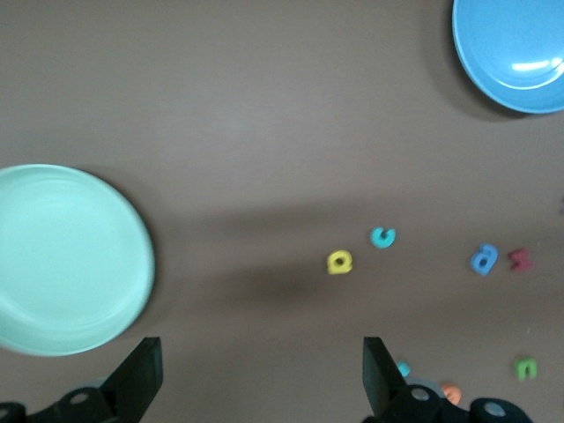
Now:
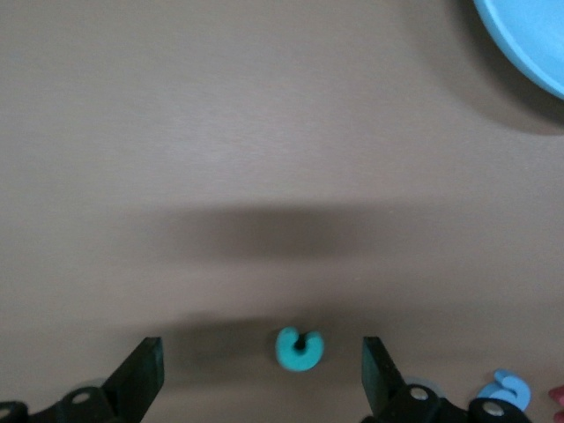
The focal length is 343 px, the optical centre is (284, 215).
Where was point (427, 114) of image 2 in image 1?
[446, 109]
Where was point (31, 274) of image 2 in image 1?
[264, 201]
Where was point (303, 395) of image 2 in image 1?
[393, 252]
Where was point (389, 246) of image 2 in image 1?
[431, 175]
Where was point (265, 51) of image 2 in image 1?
[369, 86]
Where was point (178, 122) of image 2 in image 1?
[330, 123]
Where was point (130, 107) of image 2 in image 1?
[308, 118]
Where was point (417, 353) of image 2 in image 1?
[447, 228]
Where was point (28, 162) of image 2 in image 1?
[262, 147]
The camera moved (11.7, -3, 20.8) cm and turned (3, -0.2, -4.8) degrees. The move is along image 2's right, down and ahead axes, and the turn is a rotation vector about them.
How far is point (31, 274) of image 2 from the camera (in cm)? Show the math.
Same point in image 1: (264, 201)
Lens distortion: small
Without the rotation = (264, 201) rotated by (-3, 0.2, 4.8) degrees = (266, 217)
Parallax in x = 266 − 31 = 235 px
Pixels from centre = 266 − 284 = -18 px
Depth = (focal length × move right − pixels from centre × move ahead) / parallax = (343 × 11.7 − (-18) × 20.8) / 235 = (4013.1 − (-374.4)) / 235 = 4387.5 / 235 = 18.7 cm
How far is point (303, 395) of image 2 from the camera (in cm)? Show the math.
Same point in image 1: (393, 252)
Lens distortion: small
Without the rotation = (393, 252) rotated by (-3, 0.2, 4.8) degrees = (391, 279)
Parallax in y = 279 − 395 = -116 px
Pixels from centre = 279 − 215 = 64 px
Depth = (focal length × move down − pixels from centre × move ahead) / parallax = (343 × (-3) − 64 × 20.8) / (-116) = (-1029 − 1331.2) / (-116) = -2360.2 / (-116) = 20.3 cm
